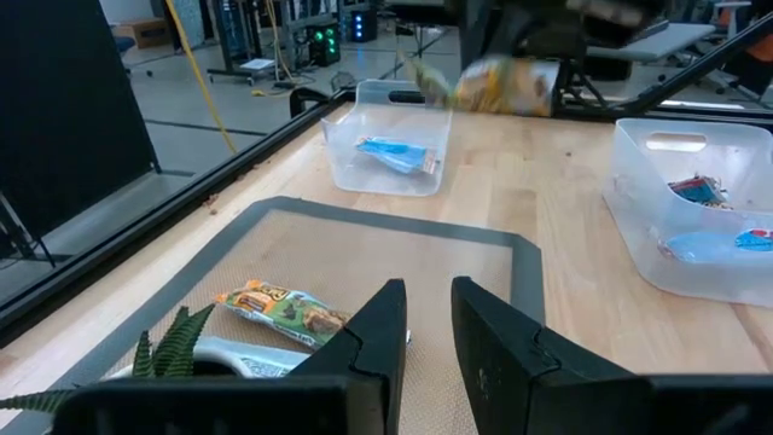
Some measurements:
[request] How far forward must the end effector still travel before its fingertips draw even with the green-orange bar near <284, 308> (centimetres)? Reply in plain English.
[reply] Measured along the approach axis, the fingertips are short of the green-orange bar near <284, 308> by 13.3 cm.
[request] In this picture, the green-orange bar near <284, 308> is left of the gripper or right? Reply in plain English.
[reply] The side of the gripper that the green-orange bar near <284, 308> is on is the left.
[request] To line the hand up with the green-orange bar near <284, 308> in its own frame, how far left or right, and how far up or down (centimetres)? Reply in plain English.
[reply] The in-plane displacement from the gripper axis to the green-orange bar near <284, 308> amounts to 8.2 cm to the left and 9.1 cm down.
